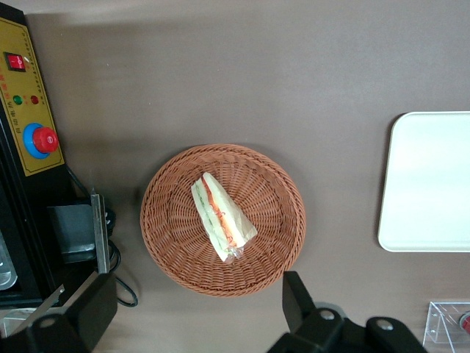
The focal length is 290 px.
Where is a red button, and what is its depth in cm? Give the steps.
Position in the image: (45, 136)
Opposite edges: (45, 127), (45, 152)
Span in pixels = 152 - 127 = 25 px
Real span ≈ 4.1 cm
Distance = focal length · real span / span in pixels = 290 · 4.1 / 25 = 47.6 cm
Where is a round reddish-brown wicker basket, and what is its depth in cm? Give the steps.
Position in the image: (258, 185)
Opposite edges: (140, 220), (305, 220)
Span in pixels = 305 - 140 = 165 px
Real span ≈ 29.0 cm
Distance = focal length · real span / span in pixels = 290 · 29.0 / 165 = 51.0 cm
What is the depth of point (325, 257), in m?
0.57
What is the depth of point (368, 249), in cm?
56.4
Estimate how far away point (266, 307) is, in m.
0.61
